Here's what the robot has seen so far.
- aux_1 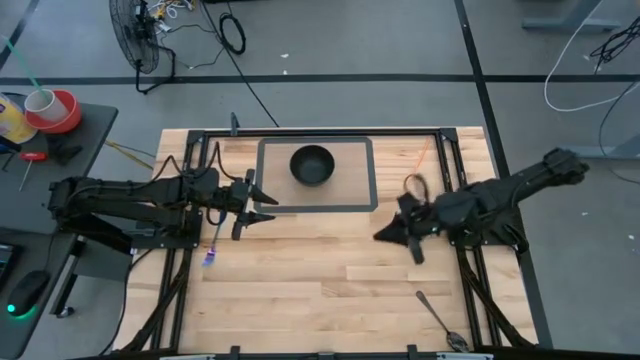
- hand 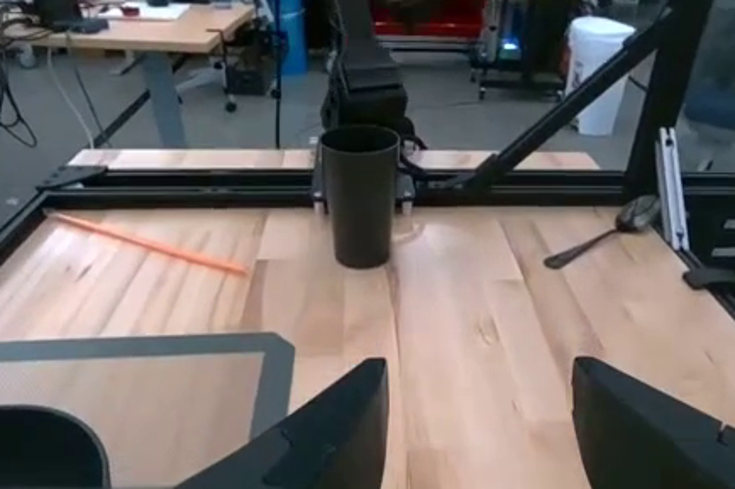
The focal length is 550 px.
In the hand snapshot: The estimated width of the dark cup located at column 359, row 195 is 7.1 centimeters.
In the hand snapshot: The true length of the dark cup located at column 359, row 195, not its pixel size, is 14.9 centimeters.
